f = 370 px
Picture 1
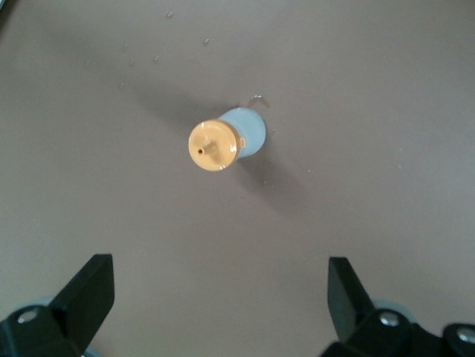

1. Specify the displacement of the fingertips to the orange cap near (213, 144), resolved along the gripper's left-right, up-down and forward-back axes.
Left 0.023 m, up 0.019 m and forward 0.226 m.
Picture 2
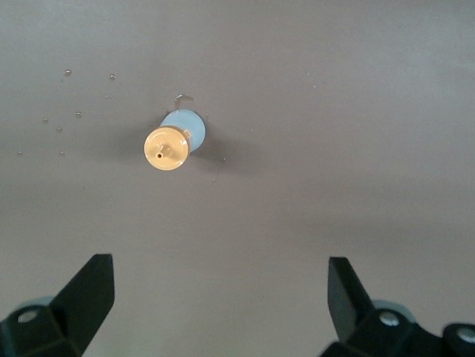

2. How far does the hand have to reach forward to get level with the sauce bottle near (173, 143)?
Around 0.284 m.
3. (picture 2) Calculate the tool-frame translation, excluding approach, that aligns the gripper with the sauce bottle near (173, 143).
Left 0.077 m and up 0.011 m.
